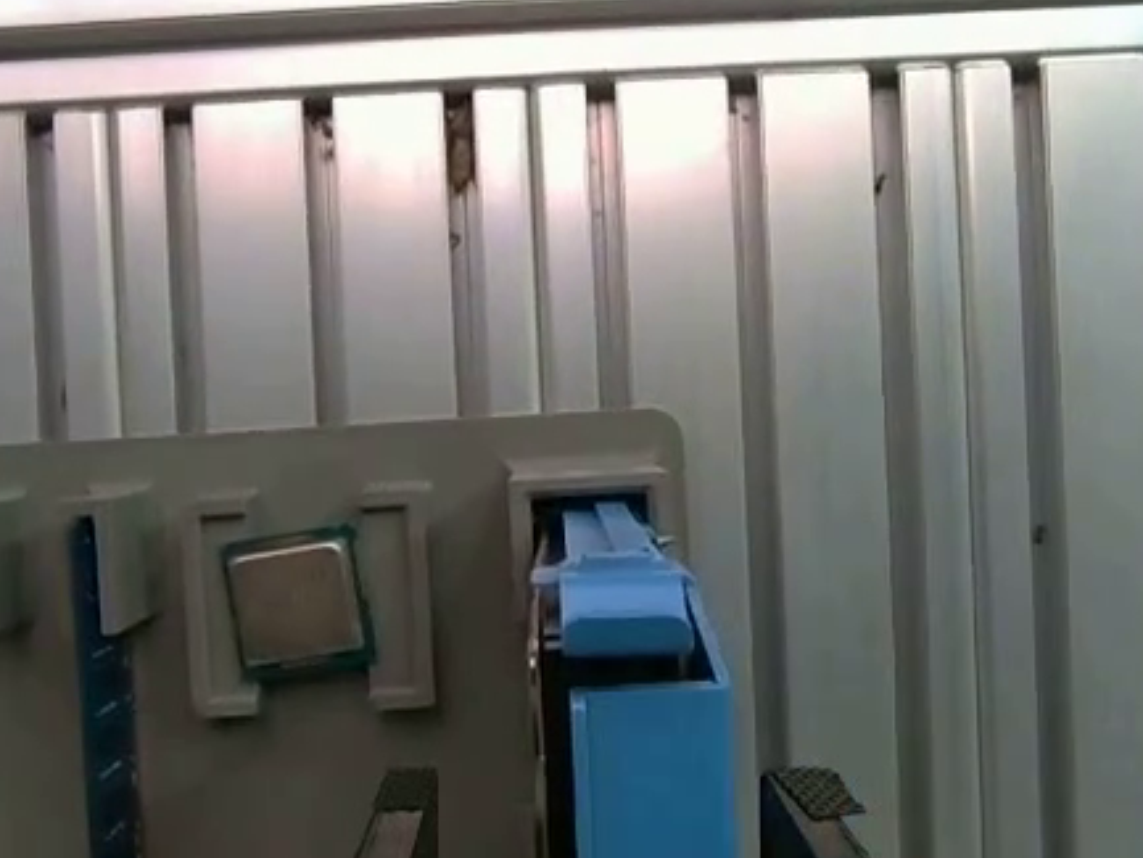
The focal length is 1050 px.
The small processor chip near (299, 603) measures 1.4 inches across.
